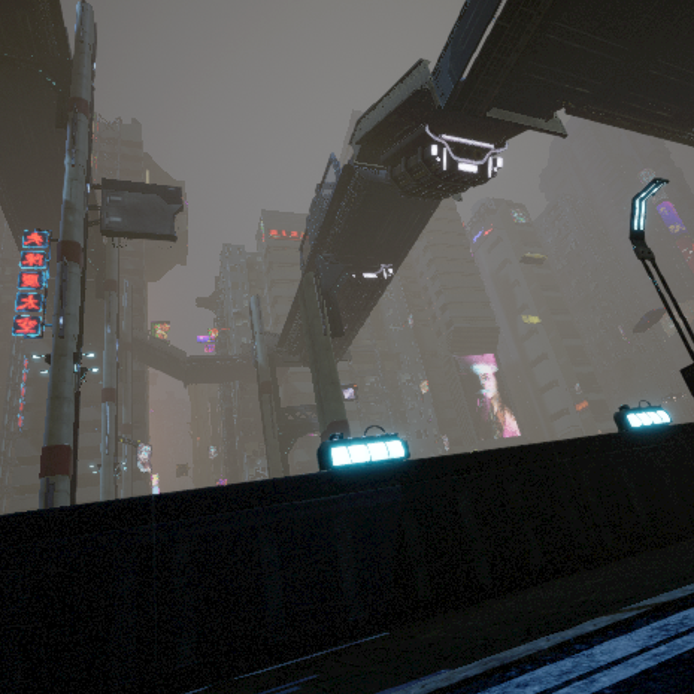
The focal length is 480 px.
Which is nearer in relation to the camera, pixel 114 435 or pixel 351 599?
pixel 351 599

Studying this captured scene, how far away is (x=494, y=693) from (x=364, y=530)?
12.8ft

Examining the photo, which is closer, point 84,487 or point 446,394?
point 84,487

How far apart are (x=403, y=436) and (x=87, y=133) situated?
2085 inches

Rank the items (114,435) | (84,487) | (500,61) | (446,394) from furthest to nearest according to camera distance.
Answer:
1. (446,394)
2. (84,487)
3. (114,435)
4. (500,61)

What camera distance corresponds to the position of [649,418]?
8598 mm

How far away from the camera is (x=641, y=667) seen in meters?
1.97

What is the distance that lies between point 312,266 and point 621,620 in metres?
27.1

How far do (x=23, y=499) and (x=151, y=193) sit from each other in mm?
40992

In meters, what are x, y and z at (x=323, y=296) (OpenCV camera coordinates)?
(-1.07, -2.43, 23.30)

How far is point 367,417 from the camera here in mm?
68917

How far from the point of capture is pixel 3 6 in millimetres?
25276

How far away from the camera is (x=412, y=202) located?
24.2 m

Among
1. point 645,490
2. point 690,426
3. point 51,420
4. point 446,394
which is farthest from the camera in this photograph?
point 446,394

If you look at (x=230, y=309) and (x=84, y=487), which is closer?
(x=84, y=487)

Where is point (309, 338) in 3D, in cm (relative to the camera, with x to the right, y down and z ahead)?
(-179, -43, 2436)

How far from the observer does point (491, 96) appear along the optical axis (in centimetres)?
1509

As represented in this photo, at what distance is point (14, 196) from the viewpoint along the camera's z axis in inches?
1389

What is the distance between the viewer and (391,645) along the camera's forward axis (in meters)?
4.42

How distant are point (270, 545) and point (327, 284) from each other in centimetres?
2059

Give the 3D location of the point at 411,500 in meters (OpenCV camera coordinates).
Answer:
(0.88, 2.08, 6.35)

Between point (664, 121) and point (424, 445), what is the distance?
181ft

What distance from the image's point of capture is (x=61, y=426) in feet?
59.2
